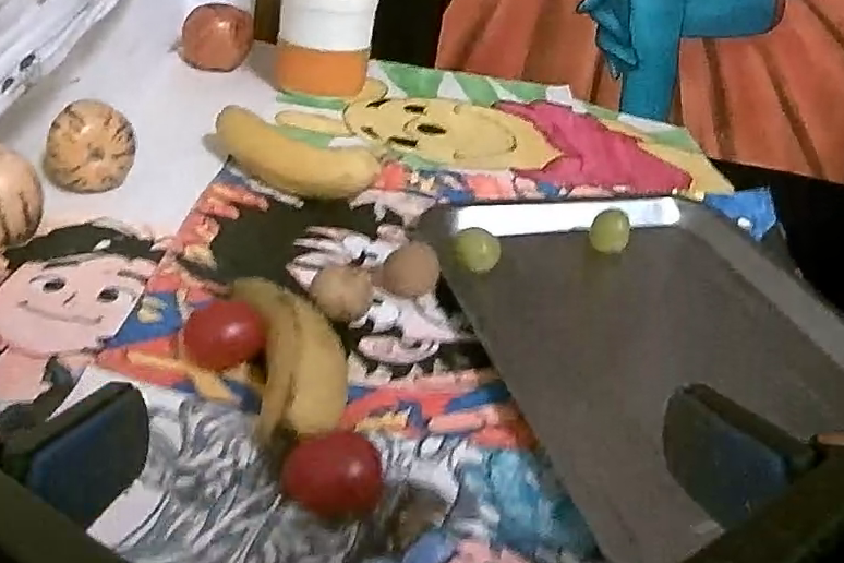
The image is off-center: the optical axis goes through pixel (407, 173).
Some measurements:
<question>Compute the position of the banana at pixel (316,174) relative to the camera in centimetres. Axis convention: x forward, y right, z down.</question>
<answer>(46.8, -5.1, -1.2)</answer>
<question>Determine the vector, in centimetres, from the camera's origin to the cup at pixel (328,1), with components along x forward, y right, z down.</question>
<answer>(63.2, -6.1, -15.4)</answer>
